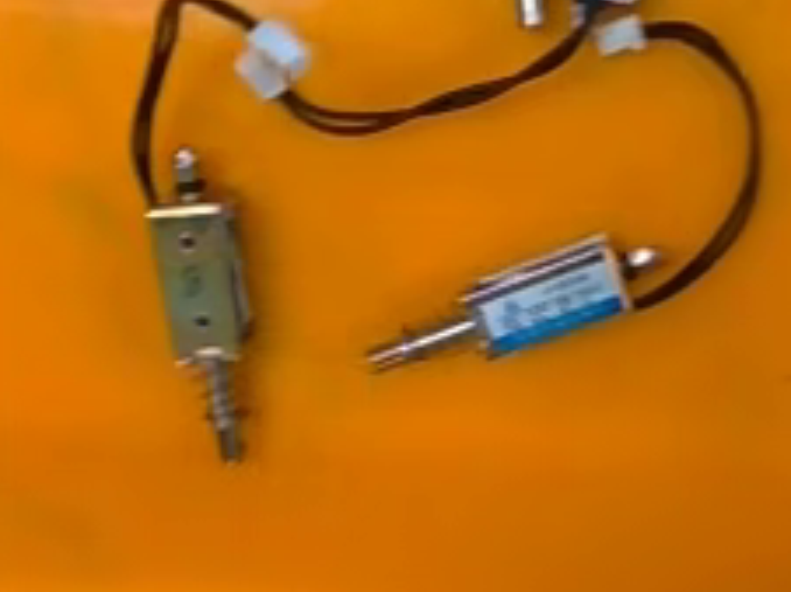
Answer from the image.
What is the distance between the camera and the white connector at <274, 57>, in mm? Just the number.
256
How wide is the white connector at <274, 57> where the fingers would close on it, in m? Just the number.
0.012
